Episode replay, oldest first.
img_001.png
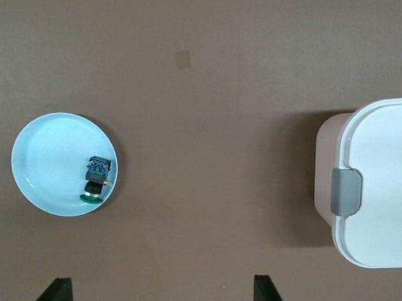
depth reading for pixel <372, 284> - 24 inches.
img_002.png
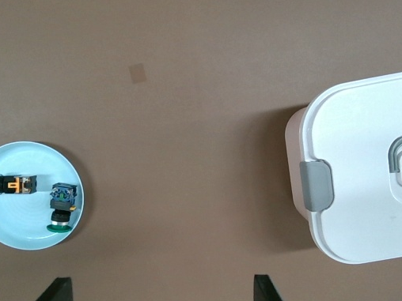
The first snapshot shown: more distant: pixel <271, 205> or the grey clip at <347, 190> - Pixel <271, 205>.
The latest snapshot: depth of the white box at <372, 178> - 16 inches.
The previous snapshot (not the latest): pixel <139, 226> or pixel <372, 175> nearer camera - Pixel <372, 175>.
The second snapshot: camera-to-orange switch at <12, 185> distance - 18 inches.
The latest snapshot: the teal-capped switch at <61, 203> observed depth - 19 inches.
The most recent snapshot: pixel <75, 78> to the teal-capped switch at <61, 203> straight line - 8 inches.
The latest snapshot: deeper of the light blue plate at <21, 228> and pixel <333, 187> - The light blue plate at <21, 228>.
